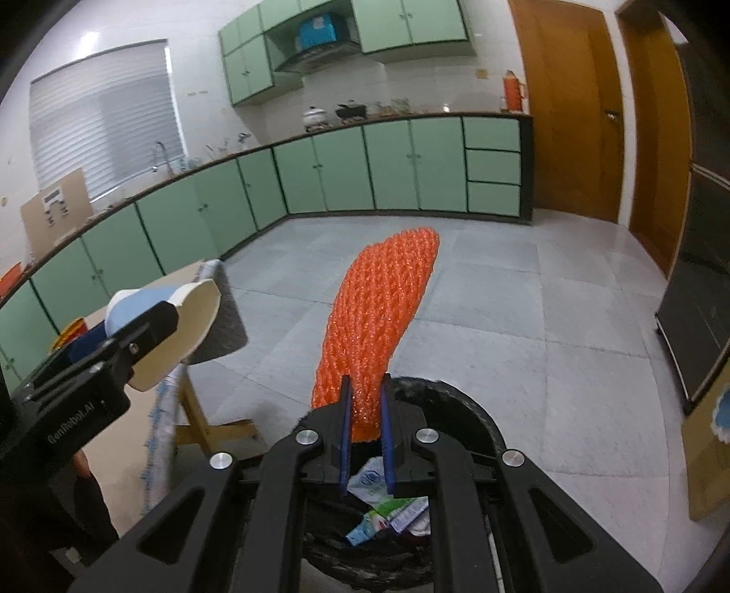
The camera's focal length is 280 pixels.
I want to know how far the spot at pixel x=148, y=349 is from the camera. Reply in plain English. 0.098 m or so.
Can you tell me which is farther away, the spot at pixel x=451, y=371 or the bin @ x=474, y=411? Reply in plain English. The spot at pixel x=451, y=371 lies farther out.
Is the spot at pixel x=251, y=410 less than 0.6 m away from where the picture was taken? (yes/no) no
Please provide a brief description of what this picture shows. The picture shows a kitchen with green cabinets, where a black gripper holds a textured orange item above a round black bin containing some wrappers.
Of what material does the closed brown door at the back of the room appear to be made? It appears to be wood.
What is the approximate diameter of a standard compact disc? A standard compact disc is approximately 12 centimetres in diameter.
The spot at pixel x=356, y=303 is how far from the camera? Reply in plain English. Roughly 0.135 m.
